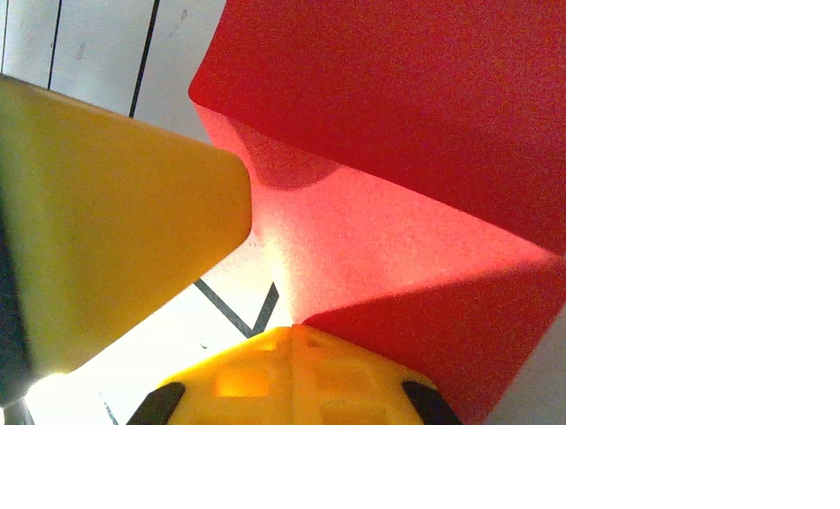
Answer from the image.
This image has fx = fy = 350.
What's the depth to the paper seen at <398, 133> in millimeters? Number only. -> 77
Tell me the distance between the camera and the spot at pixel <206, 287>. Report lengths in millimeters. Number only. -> 122
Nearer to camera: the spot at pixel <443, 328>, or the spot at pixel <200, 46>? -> spot at pixel <443, 328>
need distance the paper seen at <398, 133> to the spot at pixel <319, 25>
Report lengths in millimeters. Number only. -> 36
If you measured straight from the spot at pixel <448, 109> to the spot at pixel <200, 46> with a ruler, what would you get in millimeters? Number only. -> 87
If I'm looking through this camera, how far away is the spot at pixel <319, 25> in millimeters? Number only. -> 88
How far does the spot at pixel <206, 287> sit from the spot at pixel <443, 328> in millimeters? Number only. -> 78
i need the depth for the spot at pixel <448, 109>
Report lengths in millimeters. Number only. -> 71
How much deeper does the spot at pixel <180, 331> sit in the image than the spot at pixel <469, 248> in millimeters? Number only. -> 63
